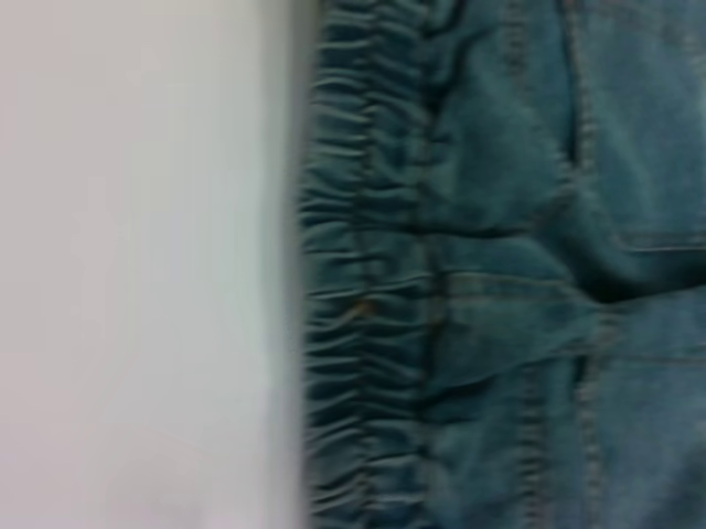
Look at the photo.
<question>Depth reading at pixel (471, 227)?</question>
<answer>Depth: 26.0 cm.</answer>
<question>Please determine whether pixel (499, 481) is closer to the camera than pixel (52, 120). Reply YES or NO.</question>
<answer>NO</answer>
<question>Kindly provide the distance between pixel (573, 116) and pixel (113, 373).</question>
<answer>I'd say 22.3 cm.</answer>
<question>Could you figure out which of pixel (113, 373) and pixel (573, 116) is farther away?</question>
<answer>I'd go with pixel (573, 116).</answer>
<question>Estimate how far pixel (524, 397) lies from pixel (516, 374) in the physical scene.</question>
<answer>I'd say 1.1 cm.</answer>
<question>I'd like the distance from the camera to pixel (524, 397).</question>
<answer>Maybe 27.5 cm.</answer>
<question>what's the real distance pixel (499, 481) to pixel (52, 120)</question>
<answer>I get 20.3 cm.</answer>
